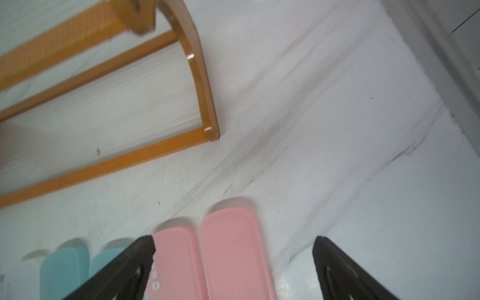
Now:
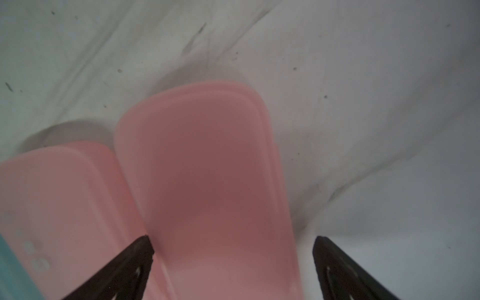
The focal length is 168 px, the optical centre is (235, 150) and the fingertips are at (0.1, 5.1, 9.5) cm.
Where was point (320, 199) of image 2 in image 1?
[284, 261]
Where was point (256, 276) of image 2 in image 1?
out of view
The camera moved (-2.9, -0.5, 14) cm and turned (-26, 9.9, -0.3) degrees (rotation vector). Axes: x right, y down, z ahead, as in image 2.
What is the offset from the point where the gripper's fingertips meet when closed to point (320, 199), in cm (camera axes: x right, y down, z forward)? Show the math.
Same point in image 1: (284, 261)
Lens distortion: small
Without the rotation = (284, 261) rotated by (26, -9.9, 0.3) degrees = (248, 170)
Shift in x = 248 - 320 = -72 px
Pixels from centre = 248 - 235 = 13 px
Depth = (focal length * move right - pixels from centre * move ahead) / shift = (168 * (-2.9) - 13 * 14) / (-72) = (-487.2 - 182) / (-72) = -669.2 / (-72) = 9.3 cm
Right of the camera = (x - centre x) * depth / focal length = (320 - 235) * 9.3 / 168 = 4.7 cm
Down from the camera = (y - centre y) * depth / focal length = (199 - 150) * 9.3 / 168 = 2.7 cm
From the fingertips = (right, down, depth) - fingertips = (4.7, 2.7, 9.3) - (0.1, 5.1, 9.5) = (4.6, -2.4, -0.2) cm
Would the fingertips close on that exact spot? no
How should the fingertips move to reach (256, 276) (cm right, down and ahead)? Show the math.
Same point in image 1: out of view, so can't triangulate
Estimated depth ≈ 10.3 cm
Right of the camera ≈ 1.3 cm
Down from the camera ≈ 7.2 cm
From the fingertips = (right, down, depth) - fingertips = (1.3, 7.2, 10.3) - (0.1, 5.1, 9.5) = (1.2, 2.1, 0.8) cm
Would the fingertips close on that exact spot? no
